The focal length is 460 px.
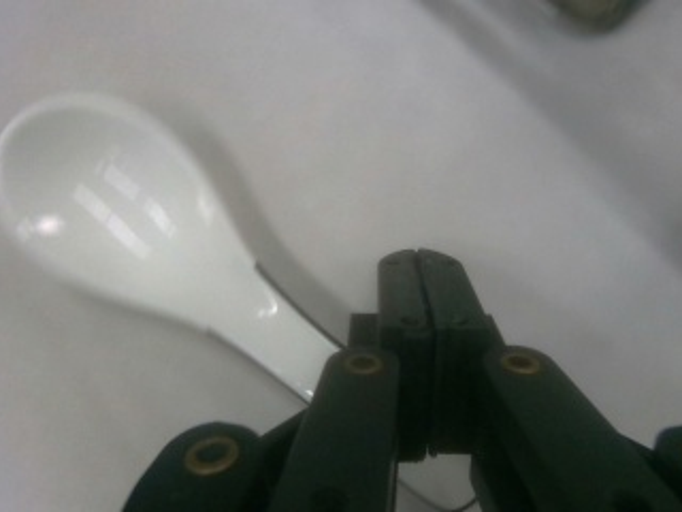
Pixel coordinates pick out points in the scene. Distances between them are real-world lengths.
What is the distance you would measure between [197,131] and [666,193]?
0.124 meters

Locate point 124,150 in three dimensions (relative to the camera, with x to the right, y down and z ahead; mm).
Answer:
(-48, -24, 107)

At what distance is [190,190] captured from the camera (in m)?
0.103

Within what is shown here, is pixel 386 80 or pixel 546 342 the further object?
pixel 386 80

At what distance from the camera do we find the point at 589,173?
111 mm

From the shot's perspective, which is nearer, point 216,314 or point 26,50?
point 216,314

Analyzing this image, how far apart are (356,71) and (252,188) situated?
0.044 metres

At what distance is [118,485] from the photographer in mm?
116

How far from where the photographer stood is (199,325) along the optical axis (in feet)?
0.390

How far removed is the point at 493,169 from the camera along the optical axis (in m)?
0.116

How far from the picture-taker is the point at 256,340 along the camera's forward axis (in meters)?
0.105

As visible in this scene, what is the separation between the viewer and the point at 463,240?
0.113 meters

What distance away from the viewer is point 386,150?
0.401ft

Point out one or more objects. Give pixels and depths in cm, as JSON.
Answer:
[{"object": "spoon", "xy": [124, 233], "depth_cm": 10.5}]

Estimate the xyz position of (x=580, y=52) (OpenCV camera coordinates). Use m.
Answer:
(0.064, -0.054, 0.118)

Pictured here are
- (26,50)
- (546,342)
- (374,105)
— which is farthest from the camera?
(26,50)

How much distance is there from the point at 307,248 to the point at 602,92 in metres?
0.086

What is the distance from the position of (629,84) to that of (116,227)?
13.0cm
